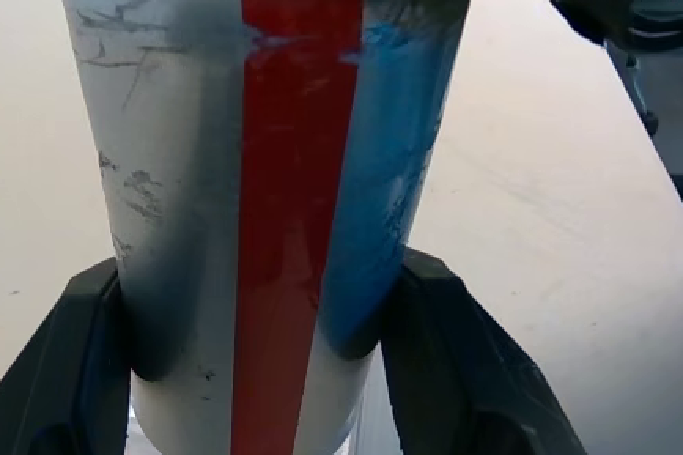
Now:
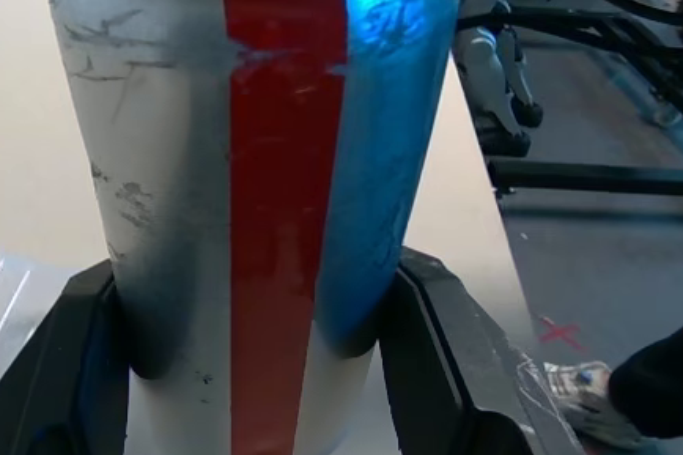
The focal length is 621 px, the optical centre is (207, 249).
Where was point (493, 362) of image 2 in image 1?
on the gripper
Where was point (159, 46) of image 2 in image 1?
moved
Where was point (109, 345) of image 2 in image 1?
on the gripper
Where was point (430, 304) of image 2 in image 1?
on the gripper
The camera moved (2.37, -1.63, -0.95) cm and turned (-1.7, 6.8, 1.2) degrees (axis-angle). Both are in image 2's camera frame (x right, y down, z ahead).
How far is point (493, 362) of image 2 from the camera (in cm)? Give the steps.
Same point in image 1: it moves with the camera, so can't triangulate
Estimated depth ≈ 8.4 cm
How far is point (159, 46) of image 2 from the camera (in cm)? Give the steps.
Same point in image 1: it moved, so can't triangulate
Estimated depth ≈ 6.5 cm
